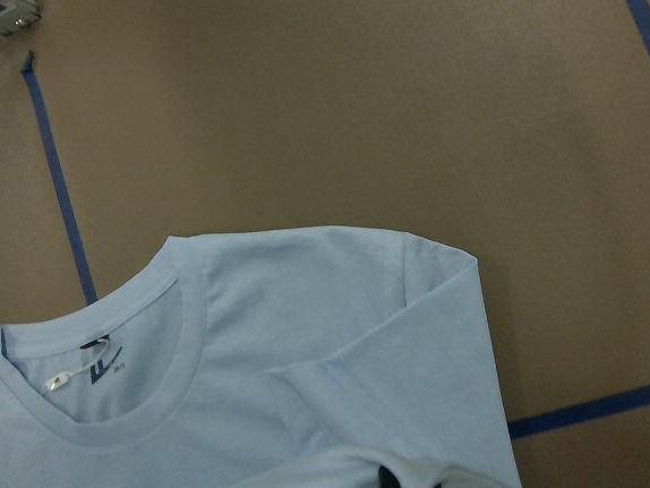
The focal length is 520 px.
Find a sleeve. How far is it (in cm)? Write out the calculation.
Location: (411, 388)
Endpoints: (279, 399), (493, 358)
Size in the image = sqrt((493 - 279)**2 + (399 - 358)**2) = 218 px
True size ~ 13.5 cm
Distance from the camera = focal length * true size / size in the image = 520 * 13.5 / 218 = 32.2 cm
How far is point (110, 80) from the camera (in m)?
0.378
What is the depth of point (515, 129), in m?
0.303
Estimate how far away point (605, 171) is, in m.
0.289
